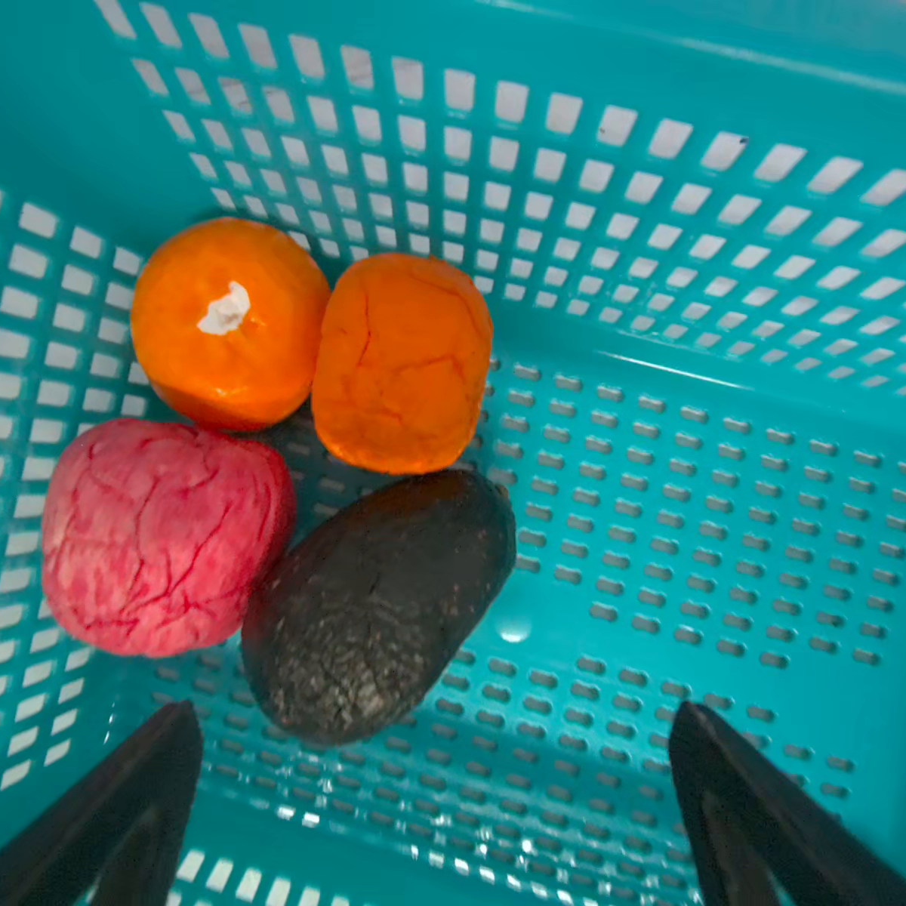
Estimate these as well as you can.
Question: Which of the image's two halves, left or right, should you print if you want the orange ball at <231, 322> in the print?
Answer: left

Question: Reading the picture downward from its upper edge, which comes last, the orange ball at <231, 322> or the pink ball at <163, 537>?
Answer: the pink ball

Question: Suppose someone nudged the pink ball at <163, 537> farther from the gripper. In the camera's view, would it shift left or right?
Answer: left

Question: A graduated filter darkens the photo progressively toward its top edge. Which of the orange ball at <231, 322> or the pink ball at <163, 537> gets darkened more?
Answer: the orange ball

